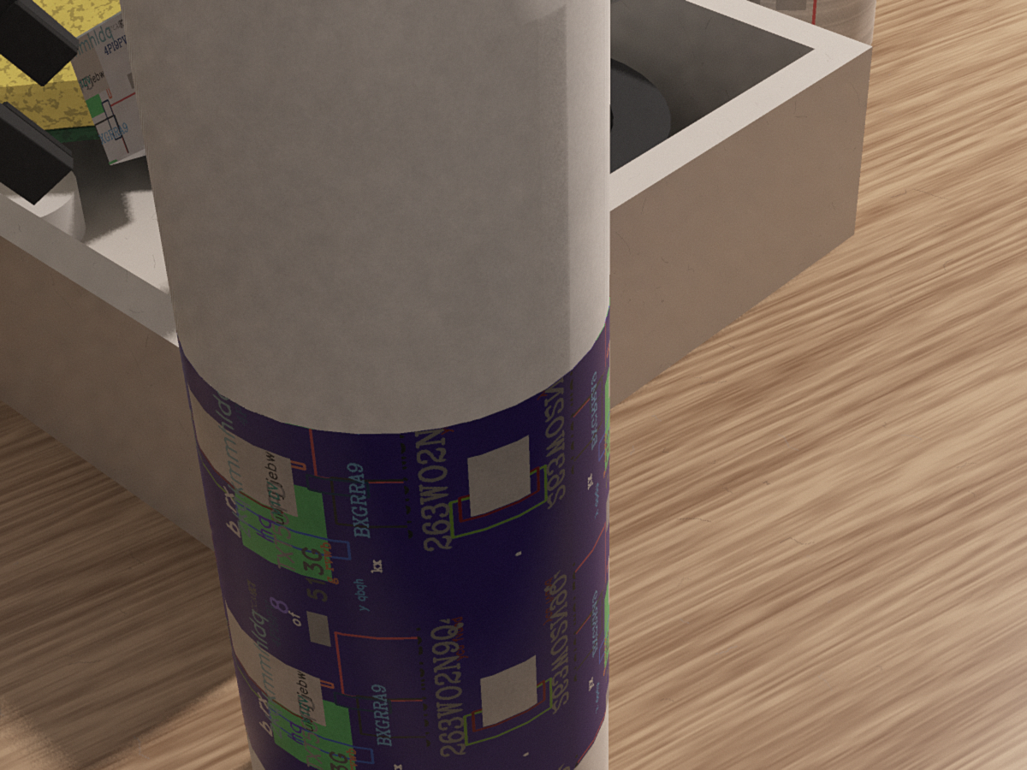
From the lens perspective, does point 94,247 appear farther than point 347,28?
Yes

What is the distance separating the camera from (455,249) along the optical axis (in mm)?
326

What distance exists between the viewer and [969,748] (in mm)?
484

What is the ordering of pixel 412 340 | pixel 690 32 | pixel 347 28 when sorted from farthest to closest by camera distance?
pixel 690 32 → pixel 412 340 → pixel 347 28

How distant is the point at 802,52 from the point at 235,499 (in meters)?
0.327

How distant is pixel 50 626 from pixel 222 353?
20.8cm

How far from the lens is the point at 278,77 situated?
0.996 feet

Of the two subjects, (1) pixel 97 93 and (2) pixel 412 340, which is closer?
(2) pixel 412 340

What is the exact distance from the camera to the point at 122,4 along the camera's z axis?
0.325 metres

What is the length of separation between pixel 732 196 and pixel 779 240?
0.042m

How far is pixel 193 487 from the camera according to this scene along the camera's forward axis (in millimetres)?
540

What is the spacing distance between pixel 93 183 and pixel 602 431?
0.379 metres

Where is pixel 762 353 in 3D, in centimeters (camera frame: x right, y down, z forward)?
(8.2, -1.0, 61.9)

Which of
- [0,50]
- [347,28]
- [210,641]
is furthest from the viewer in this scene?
[210,641]

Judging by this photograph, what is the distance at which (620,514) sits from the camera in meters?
0.559

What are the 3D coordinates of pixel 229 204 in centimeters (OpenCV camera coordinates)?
(-4.9, -3.1, 32.5)

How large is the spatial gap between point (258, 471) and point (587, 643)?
9.2cm

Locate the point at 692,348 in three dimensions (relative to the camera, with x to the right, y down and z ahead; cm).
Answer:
(5.9, -1.2, 62.1)

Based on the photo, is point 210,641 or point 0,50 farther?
point 210,641

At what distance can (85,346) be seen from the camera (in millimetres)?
547

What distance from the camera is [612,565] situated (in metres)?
0.542

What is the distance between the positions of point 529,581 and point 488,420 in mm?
46

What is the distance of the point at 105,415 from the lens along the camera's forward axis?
560mm
